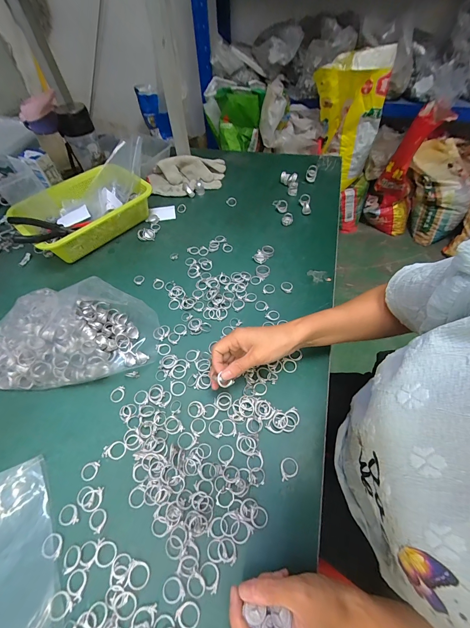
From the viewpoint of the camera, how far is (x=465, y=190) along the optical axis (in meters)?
1.431

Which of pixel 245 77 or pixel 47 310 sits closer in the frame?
pixel 47 310

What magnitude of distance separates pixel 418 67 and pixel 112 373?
6.112ft

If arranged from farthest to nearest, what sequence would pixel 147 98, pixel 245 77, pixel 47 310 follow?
pixel 147 98
pixel 245 77
pixel 47 310

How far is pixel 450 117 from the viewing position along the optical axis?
1.314 meters

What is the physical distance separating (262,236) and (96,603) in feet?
2.067

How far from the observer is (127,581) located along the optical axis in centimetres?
28.8

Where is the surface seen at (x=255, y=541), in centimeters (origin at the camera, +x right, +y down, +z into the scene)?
(2.4, 26.1, 30.2)

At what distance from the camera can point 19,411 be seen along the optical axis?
40.8 cm

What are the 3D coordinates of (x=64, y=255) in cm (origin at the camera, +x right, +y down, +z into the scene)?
(-35.4, -11.9, 57.5)

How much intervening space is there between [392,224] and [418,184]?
9.60 inches

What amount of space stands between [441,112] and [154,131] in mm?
1859

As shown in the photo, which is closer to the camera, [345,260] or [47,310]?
[47,310]

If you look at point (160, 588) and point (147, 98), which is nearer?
point (160, 588)

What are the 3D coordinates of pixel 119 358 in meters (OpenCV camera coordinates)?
(-0.188, 0.074, 0.445)

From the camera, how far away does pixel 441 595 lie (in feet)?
0.565

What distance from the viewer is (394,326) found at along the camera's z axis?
1.261ft

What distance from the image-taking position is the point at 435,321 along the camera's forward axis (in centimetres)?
25.3

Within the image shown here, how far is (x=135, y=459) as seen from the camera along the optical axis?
14.16 inches

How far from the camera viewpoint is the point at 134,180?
25.11 inches

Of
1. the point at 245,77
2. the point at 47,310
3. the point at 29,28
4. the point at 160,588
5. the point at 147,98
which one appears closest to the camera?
the point at 160,588

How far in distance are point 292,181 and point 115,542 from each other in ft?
2.550

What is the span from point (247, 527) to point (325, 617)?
0.344 ft
